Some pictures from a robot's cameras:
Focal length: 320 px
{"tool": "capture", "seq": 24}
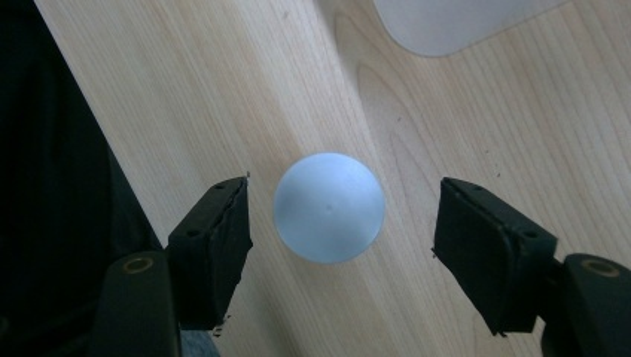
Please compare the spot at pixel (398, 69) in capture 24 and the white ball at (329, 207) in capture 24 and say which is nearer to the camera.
The white ball at (329, 207) in capture 24.
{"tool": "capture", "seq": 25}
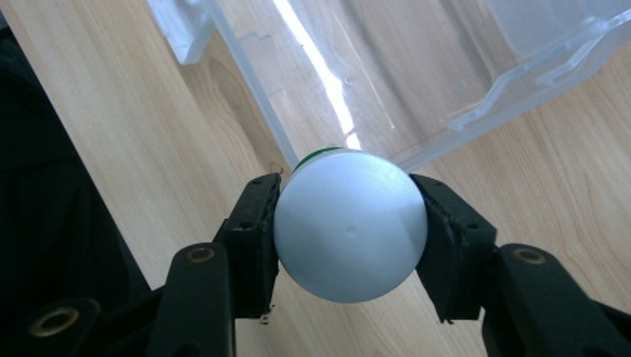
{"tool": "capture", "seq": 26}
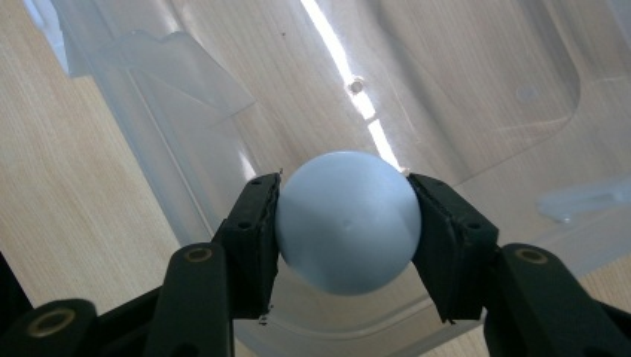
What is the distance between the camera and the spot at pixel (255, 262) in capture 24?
16.9 centimetres.
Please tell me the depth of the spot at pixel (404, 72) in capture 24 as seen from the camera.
16.6 centimetres.
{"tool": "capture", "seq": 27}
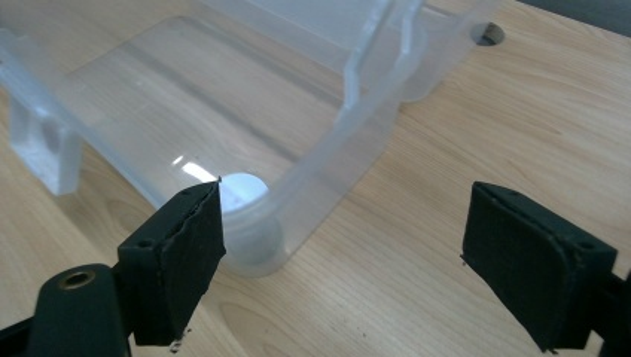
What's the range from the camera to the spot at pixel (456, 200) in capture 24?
9.0 centimetres.
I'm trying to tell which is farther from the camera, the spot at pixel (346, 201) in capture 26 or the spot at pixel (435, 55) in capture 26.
The spot at pixel (435, 55) in capture 26.
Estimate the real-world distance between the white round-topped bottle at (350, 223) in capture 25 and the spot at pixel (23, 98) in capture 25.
36.6 centimetres.
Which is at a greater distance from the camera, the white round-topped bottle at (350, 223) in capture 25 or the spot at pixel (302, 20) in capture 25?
The spot at pixel (302, 20) in capture 25.
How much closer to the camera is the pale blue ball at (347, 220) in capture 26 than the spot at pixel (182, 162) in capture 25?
18.6 centimetres.
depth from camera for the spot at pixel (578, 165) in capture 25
26.8 centimetres.
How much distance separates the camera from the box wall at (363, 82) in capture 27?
18.2 centimetres.
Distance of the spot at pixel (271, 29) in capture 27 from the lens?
35.8 centimetres.
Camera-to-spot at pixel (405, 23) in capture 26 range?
17.2 centimetres.
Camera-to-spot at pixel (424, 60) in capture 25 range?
26.8 centimetres.
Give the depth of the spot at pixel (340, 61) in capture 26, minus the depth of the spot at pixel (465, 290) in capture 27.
-3.9 centimetres.
